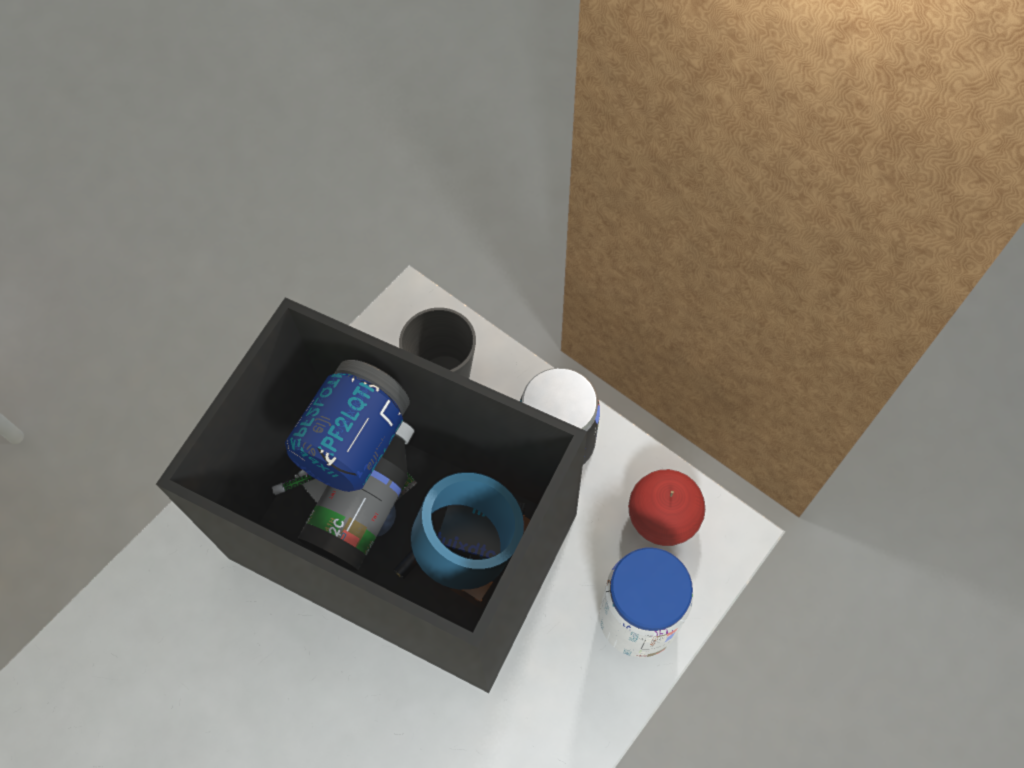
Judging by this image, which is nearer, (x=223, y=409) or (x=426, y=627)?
(x=426, y=627)

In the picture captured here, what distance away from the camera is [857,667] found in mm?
1654

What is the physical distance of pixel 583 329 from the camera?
1789 mm

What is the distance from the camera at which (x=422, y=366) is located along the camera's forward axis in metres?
0.861

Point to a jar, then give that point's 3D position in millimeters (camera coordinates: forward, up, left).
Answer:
(645,602), at (864, -191, -117)

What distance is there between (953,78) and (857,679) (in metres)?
1.088

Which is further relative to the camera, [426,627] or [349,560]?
[349,560]

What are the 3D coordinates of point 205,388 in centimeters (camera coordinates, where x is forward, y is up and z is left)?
(190.6, -0.9, 59.0)

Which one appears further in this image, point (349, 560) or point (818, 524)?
point (818, 524)

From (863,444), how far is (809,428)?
37.1cm

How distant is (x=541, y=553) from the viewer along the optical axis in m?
0.884

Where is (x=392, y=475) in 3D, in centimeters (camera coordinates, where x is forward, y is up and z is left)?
(90.5, -8.4, 10.9)

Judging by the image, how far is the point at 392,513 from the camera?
99.6cm

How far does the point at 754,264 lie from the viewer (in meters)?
1.301

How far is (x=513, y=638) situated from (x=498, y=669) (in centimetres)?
3.2

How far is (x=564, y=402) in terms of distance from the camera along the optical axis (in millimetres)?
977

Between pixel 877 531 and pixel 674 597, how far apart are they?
1027 mm

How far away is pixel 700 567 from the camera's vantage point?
1.002 m
